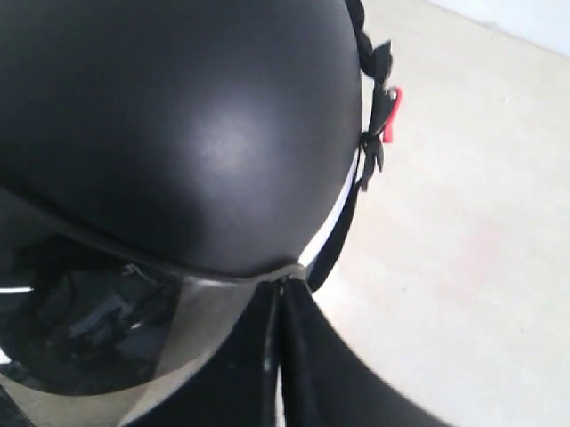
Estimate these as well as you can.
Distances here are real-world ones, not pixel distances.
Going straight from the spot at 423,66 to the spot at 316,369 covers five hundred seventy-eight millimetres.
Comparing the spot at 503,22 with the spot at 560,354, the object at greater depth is the spot at 503,22.
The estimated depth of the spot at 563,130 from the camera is five hundred eighteen millimetres.
